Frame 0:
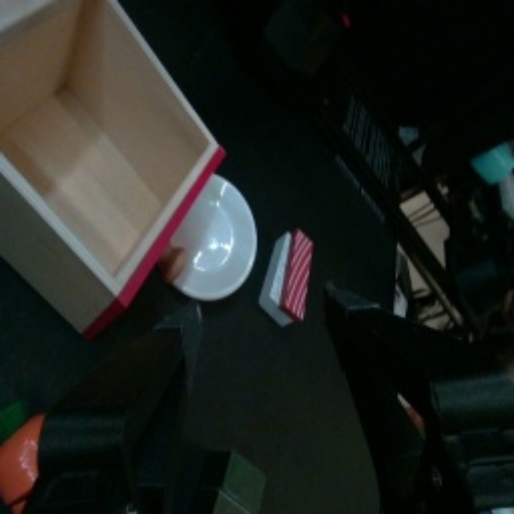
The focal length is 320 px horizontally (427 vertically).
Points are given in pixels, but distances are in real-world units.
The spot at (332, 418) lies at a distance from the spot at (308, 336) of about 7.4 cm.
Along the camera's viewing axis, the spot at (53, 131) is 27.3 cm out.
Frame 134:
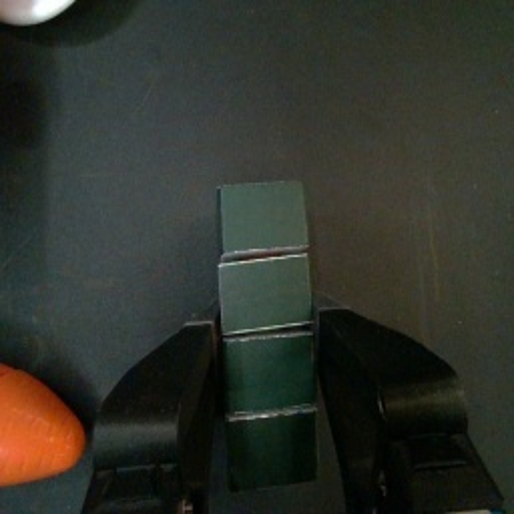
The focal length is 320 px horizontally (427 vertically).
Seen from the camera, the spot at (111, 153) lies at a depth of 14.9 cm.
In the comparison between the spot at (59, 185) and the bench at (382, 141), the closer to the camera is the spot at (59, 185).
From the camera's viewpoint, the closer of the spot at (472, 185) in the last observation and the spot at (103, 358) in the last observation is the spot at (103, 358) in the last observation.
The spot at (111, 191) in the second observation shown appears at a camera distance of 14.8 cm.
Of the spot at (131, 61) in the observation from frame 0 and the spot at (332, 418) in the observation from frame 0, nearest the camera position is the spot at (131, 61) in the observation from frame 0.
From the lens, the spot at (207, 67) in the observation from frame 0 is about 40.9 cm away.
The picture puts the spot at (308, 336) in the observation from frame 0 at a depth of 36.2 cm.
